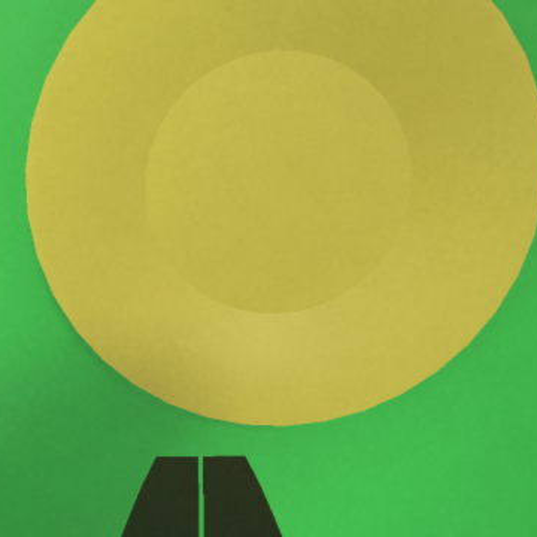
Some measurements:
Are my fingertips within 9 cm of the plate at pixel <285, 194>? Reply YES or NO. NO.
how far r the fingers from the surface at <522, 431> About 7.3 in.
